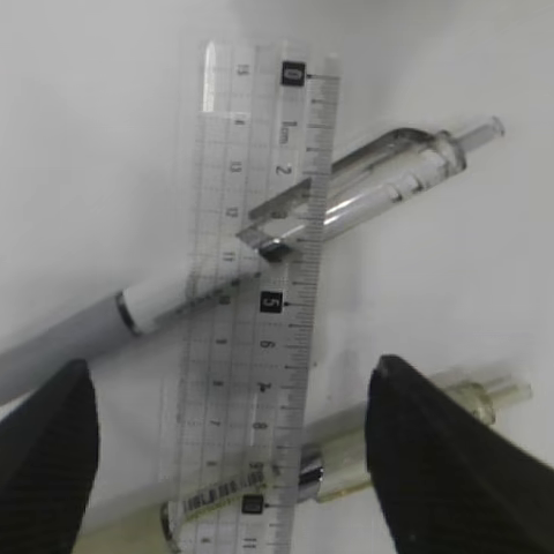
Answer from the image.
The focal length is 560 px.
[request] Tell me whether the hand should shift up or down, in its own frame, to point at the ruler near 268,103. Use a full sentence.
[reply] To aim directly at the ruler near 268,103, the end effector must shift, in its own frame, up.
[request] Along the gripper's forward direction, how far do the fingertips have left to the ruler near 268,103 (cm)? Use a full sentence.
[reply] The approach depth from the fingertips to the ruler near 268,103 is about 3.5 centimetres.
